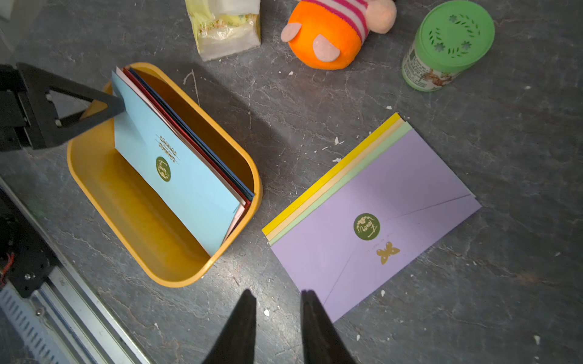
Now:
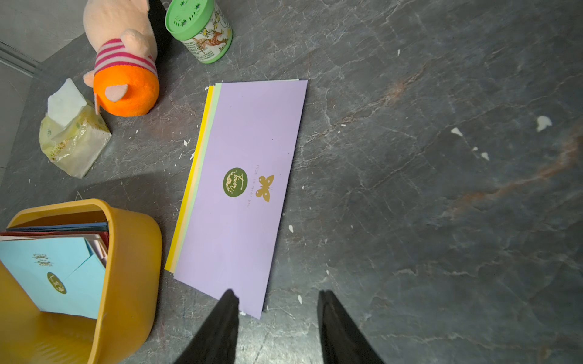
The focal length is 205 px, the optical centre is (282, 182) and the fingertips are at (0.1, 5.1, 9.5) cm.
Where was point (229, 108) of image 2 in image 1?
[401, 158]
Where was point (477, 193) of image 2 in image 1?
out of view
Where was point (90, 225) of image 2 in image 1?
[237, 180]
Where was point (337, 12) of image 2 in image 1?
[549, 169]
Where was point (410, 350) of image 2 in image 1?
out of view
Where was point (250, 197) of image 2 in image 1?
[371, 248]
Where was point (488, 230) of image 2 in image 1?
out of view
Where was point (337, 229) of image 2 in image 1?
[413, 322]
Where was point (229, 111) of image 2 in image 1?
[398, 160]
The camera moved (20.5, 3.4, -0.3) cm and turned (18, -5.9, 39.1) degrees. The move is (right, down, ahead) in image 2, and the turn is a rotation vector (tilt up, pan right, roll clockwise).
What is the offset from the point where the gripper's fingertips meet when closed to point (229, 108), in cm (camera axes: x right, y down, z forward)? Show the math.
Match in image 1: (401, 158)
Lens distortion: small
Without the rotation = (401, 158) rotated by (-18, 5.9, -39.1) degrees = (401, 140)
Shift in x = 401 - 229 = 172 px
Pixels from centre = 401 - 282 = 119 px
Depth = (focal length * move right - pixels from centre * move ahead) / shift = (205 * 20.5 - 119 * (-0.3)) / 172 = (4202.5 - (-35.7)) / 172 = 4238.2 / 172 = 24.6 cm
Right of the camera ~ -6.3 cm
Down from the camera ~ -8.4 cm
Offset = (right, down, depth) - fingertips = (-6.3, -8.4, 24.6) - (0.1, 5.1, 9.5) = (-6.4, -13.5, 15.1) cm
Would the fingertips close on that exact spot? no
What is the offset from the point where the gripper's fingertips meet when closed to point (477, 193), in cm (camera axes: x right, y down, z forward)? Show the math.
Match in image 1: out of view, so can't triangulate
Depth ~ 14.7 cm
Right of the camera = (x - centre x) * depth / focal length = (477 - 282) * 14.7 / 205 = 14.0 cm
Down from the camera = (y - centre y) * depth / focal length = (193 - 182) * 14.7 / 205 = 0.8 cm
Offset = (right, down, depth) - fingertips = (14.0, 0.8, 14.7) - (0.1, 5.1, 9.5) = (13.9, -4.3, 5.2) cm
Would the fingertips close on that exact spot? no
